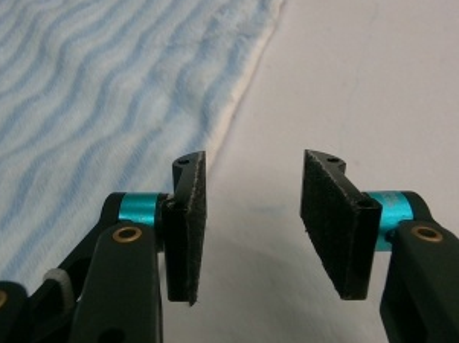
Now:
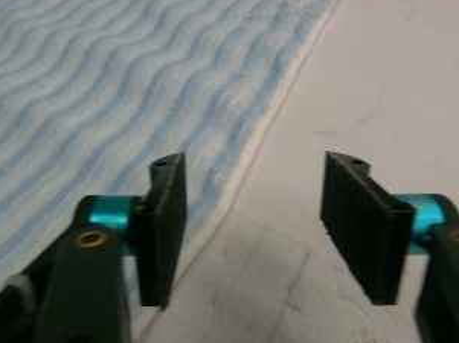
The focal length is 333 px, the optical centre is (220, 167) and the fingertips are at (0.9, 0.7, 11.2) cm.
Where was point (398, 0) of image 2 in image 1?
out of view
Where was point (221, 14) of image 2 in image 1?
[136, 44]
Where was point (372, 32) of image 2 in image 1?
[325, 49]
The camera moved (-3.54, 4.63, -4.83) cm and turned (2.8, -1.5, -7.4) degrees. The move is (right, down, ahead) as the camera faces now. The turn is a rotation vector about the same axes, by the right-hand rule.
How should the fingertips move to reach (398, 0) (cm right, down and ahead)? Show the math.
Same point in image 1: out of view, so can't triangulate
Depth by eye ≈ 24.6 cm
Right of the camera ≈ 13.3 cm
Down from the camera ≈ -12.5 cm
From the fingertips = (right, down, depth) − fingertips = (13.3, -12.5, 24.6) − (0.9, 0.7, 11.2) = (12.4, -13.2, 13.4) cm
Is that point where the fingertips would close? no
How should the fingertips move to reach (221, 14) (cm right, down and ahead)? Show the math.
Same point in image 1: (136, 44)
Lens distortion: small
With the camera's turn undone = (136, 44) rotated by (-2.8, 1.5, 7.4) degrees = (162, 54)
Shift in x = 162 − 221 = -59 px
Pixels from centre = 162 − 220 = -58 px
Depth = (focal length × move right − pixels from centre × move ahead) ÷ shift = (333 × (-3.54) − (-58) × (-4.83)) ÷ (-59) = (-1178.82 − 280.14) ÷ (-59) = -1458.96 ÷ (-59) = 24.7 cm
Right of the camera = (x − centre x) × depth ÷ focal length = (221 − 220) × 24.7 ÷ 333 = 0.1 cm
Down from the camera = (y − centre y) × depth ÷ focal length = (14 − 167) × 24.7 ÷ 333 = -11.3 cm
From the fingertips = (right, down, depth) − fingertips = (0.1, -11.3, 24.7) − (0.9, 0.7, 11.2) = (-0.8, -12.0, 13.5) cm
Is that point where the fingertips would close? no
